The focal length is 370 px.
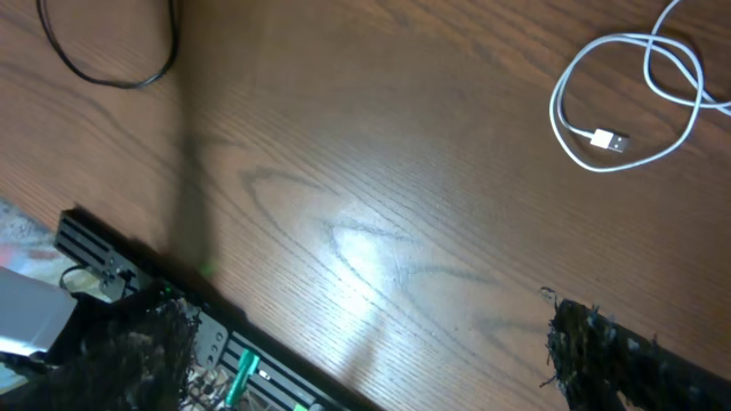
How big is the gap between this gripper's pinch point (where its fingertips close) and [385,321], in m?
0.325

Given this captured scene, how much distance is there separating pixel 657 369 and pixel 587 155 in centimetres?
30.9

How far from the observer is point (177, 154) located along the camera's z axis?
0.456m

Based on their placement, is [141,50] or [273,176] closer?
[273,176]

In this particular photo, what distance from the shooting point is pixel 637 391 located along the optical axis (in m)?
0.060

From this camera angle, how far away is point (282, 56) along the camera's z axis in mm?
395

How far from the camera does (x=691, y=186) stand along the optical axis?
30.3 centimetres

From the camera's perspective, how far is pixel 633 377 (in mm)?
62

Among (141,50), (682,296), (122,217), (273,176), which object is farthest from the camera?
(122,217)

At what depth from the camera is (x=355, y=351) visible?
0.422 metres

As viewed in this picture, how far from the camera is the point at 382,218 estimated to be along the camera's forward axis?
0.389 m

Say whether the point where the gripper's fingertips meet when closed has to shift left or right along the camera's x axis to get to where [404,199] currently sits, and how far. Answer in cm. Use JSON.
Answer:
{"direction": "right", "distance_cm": 4.4}

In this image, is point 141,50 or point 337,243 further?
point 141,50

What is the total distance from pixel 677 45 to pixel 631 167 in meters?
0.098

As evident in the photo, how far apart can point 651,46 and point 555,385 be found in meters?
0.315

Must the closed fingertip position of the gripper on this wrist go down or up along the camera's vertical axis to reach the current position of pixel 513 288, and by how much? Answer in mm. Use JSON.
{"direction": "down", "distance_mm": 47}

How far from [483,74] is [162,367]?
1.102ft

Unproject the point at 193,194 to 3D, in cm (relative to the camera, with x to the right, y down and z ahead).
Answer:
(-20.9, -1.1, 45.8)

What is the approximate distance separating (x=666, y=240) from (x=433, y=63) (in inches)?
10.07

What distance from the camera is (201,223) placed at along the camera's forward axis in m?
0.461

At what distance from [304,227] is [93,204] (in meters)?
0.327

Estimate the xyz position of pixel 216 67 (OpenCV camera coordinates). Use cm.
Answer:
(-16.6, -15.5, 42.1)

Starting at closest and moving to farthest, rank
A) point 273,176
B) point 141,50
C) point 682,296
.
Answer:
point 682,296
point 273,176
point 141,50

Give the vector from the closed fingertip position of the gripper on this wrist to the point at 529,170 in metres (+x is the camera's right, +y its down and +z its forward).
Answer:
(0.154, -0.065, 0.244)

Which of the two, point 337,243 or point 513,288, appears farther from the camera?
point 337,243

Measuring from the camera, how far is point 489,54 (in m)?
0.334

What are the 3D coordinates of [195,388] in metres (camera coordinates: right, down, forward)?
(-0.203, 0.227, 0.450)
